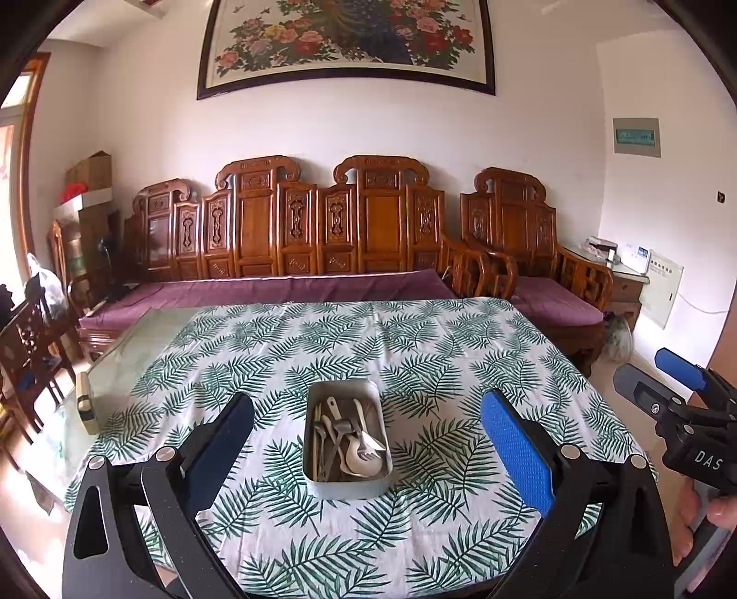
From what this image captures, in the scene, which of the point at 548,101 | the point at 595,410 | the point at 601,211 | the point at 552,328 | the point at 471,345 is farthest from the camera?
the point at 601,211

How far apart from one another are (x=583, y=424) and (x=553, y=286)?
1207 millimetres

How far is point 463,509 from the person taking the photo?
313mm

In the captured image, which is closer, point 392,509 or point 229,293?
point 392,509

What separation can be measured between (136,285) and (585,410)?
2.199 metres

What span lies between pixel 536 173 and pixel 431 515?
1.916 m

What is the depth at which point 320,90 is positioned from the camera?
1208 millimetres

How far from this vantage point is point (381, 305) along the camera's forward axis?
0.899 meters

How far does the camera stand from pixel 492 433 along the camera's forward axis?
101 millimetres

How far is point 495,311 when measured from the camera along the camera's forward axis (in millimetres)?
873

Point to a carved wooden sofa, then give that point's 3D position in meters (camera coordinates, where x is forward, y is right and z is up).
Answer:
[299,240], at (1.472, -0.374, 0.398)

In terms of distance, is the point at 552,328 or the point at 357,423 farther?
the point at 552,328

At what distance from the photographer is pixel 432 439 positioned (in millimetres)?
440

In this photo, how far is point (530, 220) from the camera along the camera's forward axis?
4.872ft

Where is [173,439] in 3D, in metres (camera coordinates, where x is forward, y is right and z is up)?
(0.392, -0.357, -0.230)

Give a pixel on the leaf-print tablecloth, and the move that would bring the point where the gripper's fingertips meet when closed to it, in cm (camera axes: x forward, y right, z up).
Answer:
(414, 359), offset (51.7, 10.9, -7.2)

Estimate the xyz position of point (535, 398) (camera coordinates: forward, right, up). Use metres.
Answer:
(0.508, 0.356, -0.180)

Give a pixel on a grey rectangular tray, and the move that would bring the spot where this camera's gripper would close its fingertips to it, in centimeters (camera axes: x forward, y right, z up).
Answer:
(345,487), offset (18.7, -2.9, -19.1)

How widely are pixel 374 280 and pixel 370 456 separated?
43.19 inches

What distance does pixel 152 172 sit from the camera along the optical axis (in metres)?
1.282
